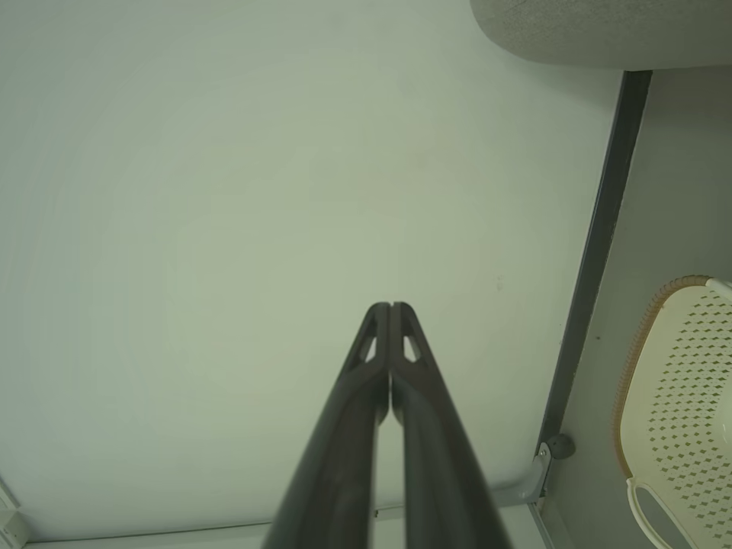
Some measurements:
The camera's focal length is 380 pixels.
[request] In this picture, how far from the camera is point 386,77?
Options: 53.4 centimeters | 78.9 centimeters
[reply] 53.4 centimeters
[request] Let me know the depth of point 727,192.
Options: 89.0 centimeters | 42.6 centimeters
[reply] 42.6 centimeters
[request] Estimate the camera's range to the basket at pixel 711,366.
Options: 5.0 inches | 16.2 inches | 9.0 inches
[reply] 16.2 inches
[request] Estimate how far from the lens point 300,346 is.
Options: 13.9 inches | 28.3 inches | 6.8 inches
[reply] 28.3 inches
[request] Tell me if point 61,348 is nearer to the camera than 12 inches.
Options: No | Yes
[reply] No
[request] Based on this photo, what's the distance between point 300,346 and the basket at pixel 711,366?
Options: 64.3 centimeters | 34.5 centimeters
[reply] 64.3 centimeters
